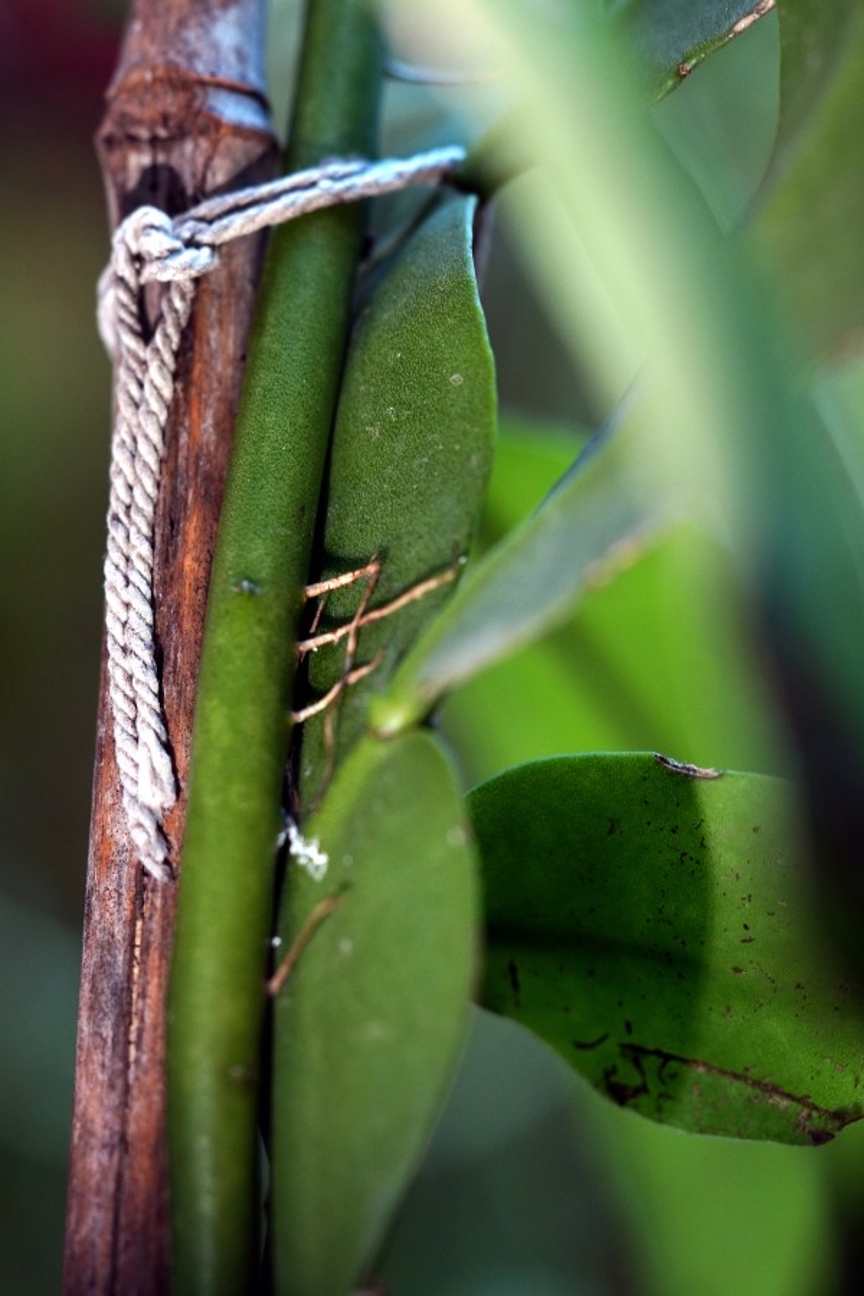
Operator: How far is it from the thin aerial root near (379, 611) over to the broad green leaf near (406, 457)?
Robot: about 1.8 centimetres
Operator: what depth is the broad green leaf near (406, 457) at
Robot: about 18.1 centimetres
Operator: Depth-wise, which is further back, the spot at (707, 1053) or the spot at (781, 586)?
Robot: the spot at (707, 1053)
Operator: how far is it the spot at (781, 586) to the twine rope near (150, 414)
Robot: about 8.1 centimetres
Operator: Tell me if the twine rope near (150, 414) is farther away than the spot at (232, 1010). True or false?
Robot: true
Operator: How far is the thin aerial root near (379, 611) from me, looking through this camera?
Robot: about 17.5 centimetres
